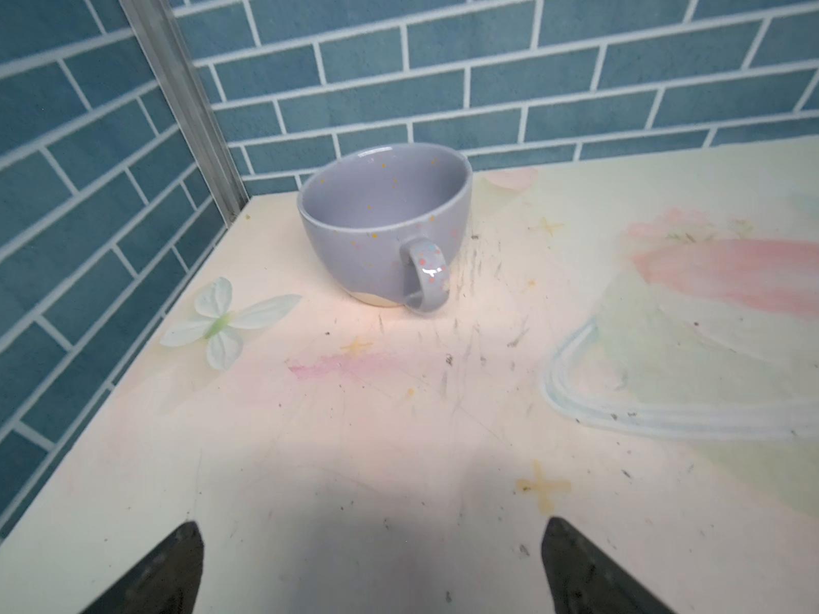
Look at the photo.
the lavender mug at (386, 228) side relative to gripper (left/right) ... Right.
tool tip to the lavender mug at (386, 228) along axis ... 5.3 inches.
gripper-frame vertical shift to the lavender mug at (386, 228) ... 2.0 inches up.
